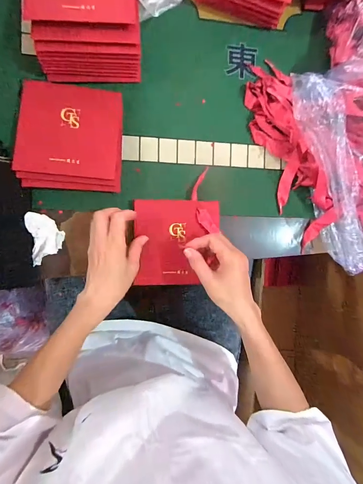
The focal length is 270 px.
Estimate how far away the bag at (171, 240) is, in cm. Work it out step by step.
Opposite edges: (134, 230), (219, 230)
Actual span ≈ 13.7 cm
Apparent span = 219 − 134 = 85 px
Distance = focal length × actual span / apparent span = 270 × 13.7 / 85 = 43.5 cm
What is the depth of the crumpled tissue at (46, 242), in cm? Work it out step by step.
Opposite edges: (34, 212), (34, 266)
Actual span ≈ 8.4 cm
Apparent span = 266 − 212 = 54 px
Distance = focal length × actual span / apparent span = 270 × 8.4 / 54 = 42.0 cm
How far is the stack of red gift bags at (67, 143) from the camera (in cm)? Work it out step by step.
Opposite edges: (67, 84), (67, 189)
Actual span ≈ 15.9 cm
Apparent span = 189 − 84 = 105 px
Distance = focal length × actual span / apparent span = 270 × 15.9 / 105 = 40.9 cm
